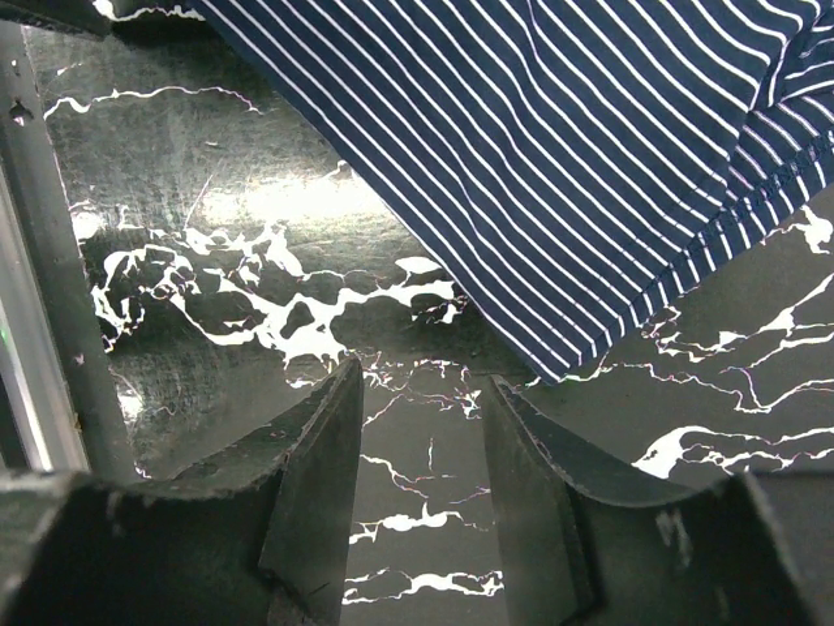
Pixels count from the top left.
In a straight line, how far is the underwear at (583, 155) from the fingertips? Use cm.
approx 10.2 cm

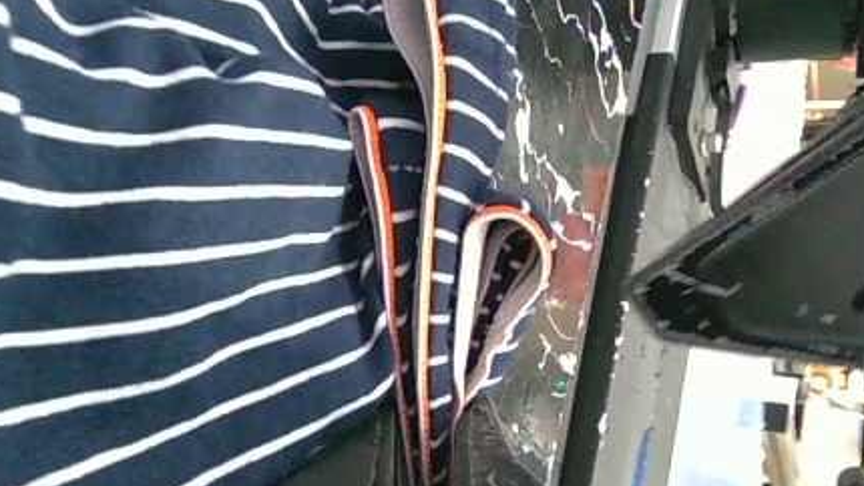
In a straight line, how far is the cloth at (149, 209) from the fingertips? Use cm.
approx 7.8 cm

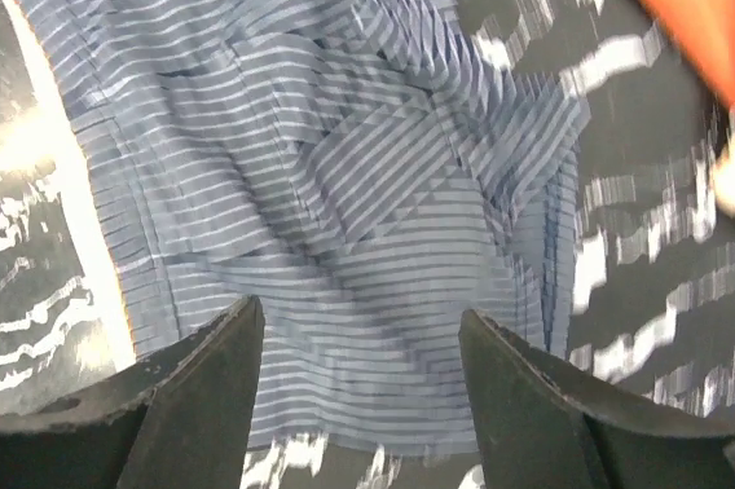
In a straight line, how far is the underwear at (299, 137) from the fingertips? Use cm.
approx 13.0 cm

